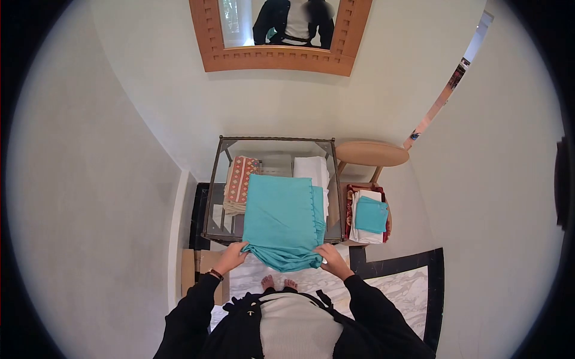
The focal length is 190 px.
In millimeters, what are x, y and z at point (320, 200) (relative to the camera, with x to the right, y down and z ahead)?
(130, 68, 716)

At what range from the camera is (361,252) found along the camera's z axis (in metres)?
1.440

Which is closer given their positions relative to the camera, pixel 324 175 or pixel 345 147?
pixel 345 147

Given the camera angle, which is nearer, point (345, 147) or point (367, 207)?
point (345, 147)

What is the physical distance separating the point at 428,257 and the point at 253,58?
2.260m

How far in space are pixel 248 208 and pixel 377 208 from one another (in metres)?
0.715

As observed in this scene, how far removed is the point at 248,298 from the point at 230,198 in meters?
0.522

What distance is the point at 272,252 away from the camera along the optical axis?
0.566m

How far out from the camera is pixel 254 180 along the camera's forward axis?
2.428 feet

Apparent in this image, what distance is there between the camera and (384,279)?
1372mm

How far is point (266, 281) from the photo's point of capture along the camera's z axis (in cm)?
129.4

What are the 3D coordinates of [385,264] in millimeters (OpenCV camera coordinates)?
(911, 759, 1420)

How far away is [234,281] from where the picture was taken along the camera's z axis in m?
1.289

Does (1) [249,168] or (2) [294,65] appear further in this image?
(1) [249,168]

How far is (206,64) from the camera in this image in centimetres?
53.3

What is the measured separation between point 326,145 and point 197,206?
1.232 m

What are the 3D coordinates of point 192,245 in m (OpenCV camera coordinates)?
(-0.812, 0.534, 1.363)

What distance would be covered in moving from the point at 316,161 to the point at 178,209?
1.047 metres

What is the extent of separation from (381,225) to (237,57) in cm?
105.0

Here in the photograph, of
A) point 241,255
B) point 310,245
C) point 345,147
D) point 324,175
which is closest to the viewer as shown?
point 241,255

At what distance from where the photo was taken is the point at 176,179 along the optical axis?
124.1 centimetres

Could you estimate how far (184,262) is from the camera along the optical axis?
42.09 inches

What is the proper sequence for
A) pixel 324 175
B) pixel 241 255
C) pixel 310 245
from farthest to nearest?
pixel 324 175
pixel 310 245
pixel 241 255
